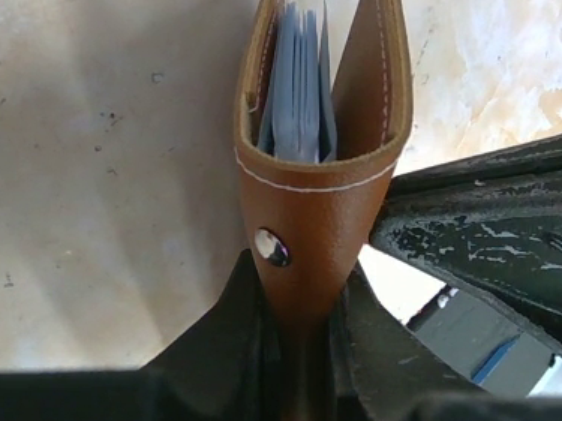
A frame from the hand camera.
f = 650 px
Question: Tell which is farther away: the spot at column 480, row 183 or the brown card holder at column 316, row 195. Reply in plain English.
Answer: In terms of distance to the camera, between the spot at column 480, row 183 and the brown card holder at column 316, row 195 the larger belongs to the spot at column 480, row 183.

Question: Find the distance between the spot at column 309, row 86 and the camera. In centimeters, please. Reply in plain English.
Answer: The distance from the camera to the spot at column 309, row 86 is 11.5 cm.

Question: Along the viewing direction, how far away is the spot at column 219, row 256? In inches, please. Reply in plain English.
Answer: The z-distance from the camera to the spot at column 219, row 256 is 6.8 in.

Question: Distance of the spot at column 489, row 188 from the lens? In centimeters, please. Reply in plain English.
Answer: From the lens, the spot at column 489, row 188 is about 12.6 cm away.

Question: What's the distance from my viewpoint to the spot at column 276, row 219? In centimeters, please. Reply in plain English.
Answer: Looking through the camera, the spot at column 276, row 219 is about 9.3 cm away.

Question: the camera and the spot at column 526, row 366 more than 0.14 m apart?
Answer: Yes

